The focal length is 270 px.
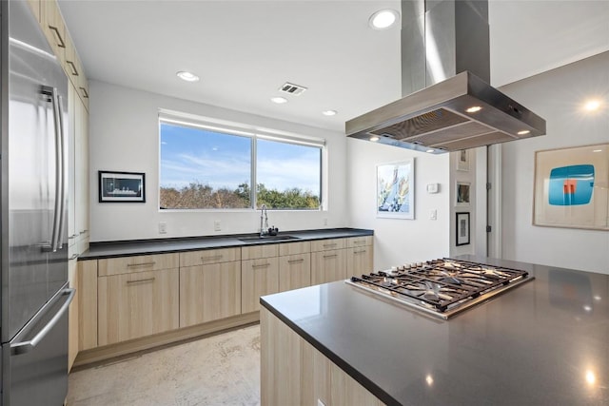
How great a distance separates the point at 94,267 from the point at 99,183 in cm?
91

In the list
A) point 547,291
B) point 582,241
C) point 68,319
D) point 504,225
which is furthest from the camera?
point 504,225

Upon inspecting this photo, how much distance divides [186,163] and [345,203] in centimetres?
251

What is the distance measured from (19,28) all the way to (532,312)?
2198 millimetres

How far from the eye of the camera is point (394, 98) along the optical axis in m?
3.10

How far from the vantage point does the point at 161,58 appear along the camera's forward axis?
2254 millimetres

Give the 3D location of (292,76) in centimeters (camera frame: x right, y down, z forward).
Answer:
(-11, -118, 256)

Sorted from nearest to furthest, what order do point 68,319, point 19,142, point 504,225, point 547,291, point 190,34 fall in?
point 19,142
point 547,291
point 68,319
point 190,34
point 504,225

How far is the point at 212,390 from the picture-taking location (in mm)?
1946

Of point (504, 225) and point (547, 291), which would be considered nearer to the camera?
point (547, 291)

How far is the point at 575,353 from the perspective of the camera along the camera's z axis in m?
0.77

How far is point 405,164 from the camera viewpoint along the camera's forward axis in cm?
357

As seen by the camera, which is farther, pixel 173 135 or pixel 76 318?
pixel 173 135

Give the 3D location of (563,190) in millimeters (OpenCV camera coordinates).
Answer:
(2428, -116, 2566)

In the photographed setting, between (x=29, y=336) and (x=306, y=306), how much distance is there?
1.06 meters

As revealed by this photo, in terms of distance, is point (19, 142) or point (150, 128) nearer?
point (19, 142)

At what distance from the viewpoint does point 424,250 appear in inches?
130

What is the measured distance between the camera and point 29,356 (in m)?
1.05

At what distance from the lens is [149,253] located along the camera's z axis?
7.91 ft

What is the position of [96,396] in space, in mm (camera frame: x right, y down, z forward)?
(-1425, 1324, 1879)

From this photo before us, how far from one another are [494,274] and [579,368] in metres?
0.97

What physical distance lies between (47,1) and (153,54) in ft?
2.50

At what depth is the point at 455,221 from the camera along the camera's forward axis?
3.09 metres
